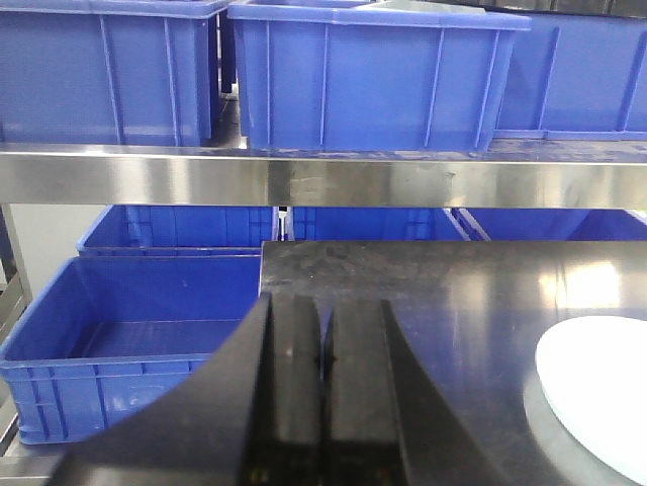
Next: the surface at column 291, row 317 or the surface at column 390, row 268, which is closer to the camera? surface at column 291, row 317
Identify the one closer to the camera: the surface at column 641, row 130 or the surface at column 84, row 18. surface at column 84, row 18
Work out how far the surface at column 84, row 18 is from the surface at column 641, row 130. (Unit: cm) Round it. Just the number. 75
